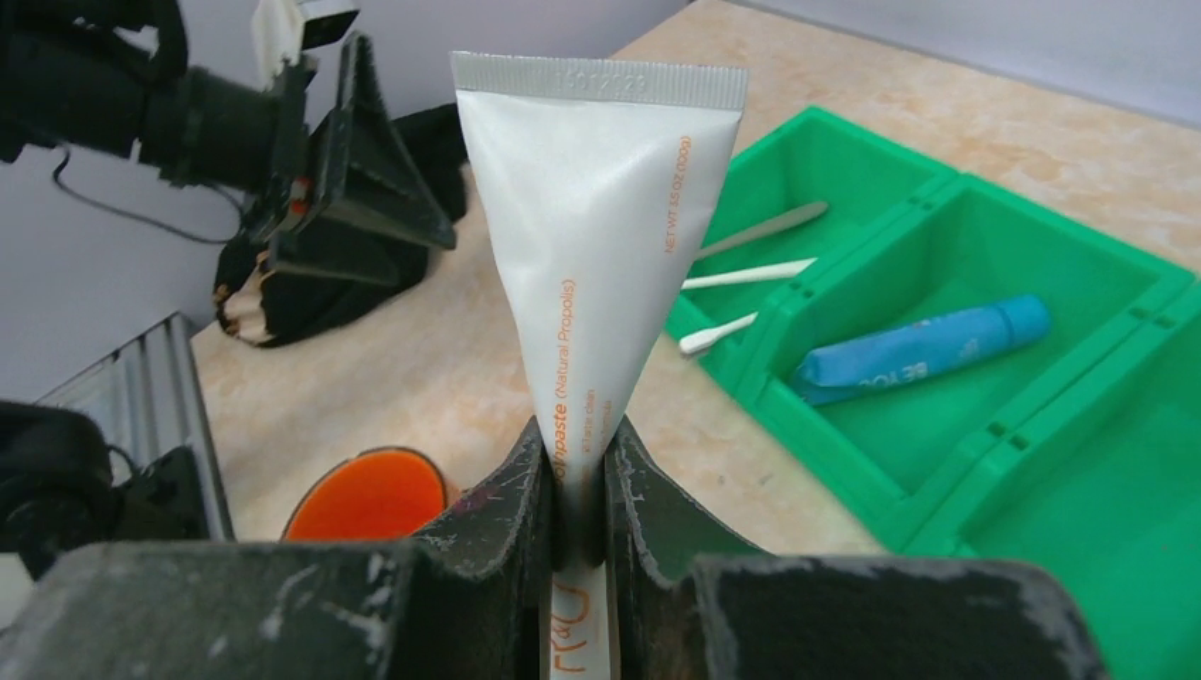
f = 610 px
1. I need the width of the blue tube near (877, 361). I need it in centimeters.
roughly 3 centimeters
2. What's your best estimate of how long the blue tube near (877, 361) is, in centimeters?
roughly 15 centimeters
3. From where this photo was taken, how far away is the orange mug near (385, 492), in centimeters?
roughly 32 centimeters
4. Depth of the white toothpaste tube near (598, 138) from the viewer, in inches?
roughly 4 inches
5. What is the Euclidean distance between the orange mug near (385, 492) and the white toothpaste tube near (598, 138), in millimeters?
roughly 271 millimeters
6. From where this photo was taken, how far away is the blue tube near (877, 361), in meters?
roughly 0.35 meters
